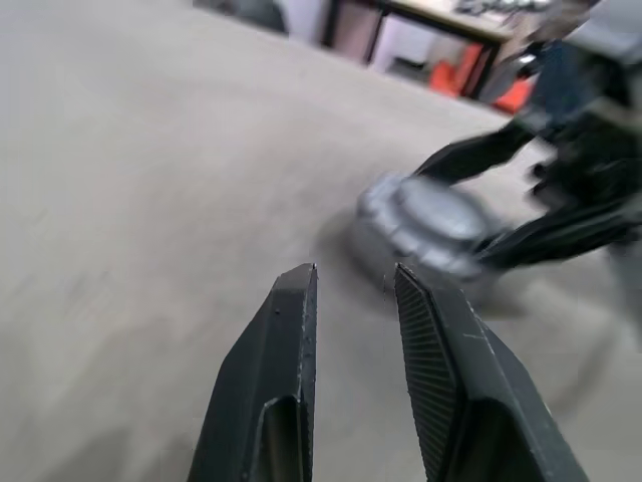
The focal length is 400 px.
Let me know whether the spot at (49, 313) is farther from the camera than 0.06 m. Yes
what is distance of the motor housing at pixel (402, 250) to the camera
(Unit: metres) 0.195 m
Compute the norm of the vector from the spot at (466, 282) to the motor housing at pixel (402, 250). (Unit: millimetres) 35 mm
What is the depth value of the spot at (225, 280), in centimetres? 18.0 cm
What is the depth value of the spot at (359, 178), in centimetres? 29.0 cm
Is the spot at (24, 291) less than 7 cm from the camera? No
